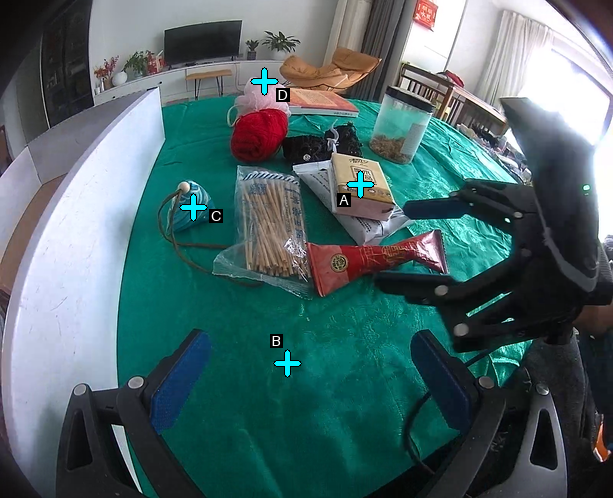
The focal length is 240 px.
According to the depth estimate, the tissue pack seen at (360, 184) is 20 centimetres from the camera.
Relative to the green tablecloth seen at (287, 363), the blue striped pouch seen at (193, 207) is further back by 3 centimetres.
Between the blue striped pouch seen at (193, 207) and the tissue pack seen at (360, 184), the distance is 15 centimetres.
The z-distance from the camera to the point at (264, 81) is 209 centimetres.
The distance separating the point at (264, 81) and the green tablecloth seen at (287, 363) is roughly 296 centimetres.
